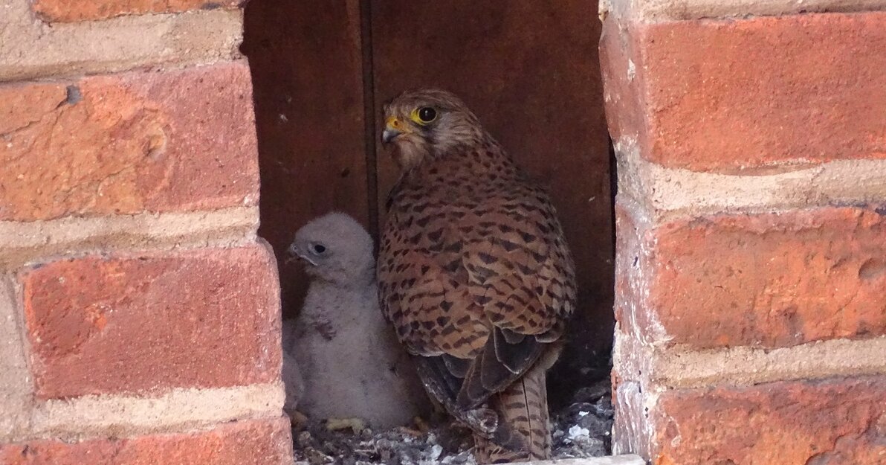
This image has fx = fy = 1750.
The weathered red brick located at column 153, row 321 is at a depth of 86 centimetres.
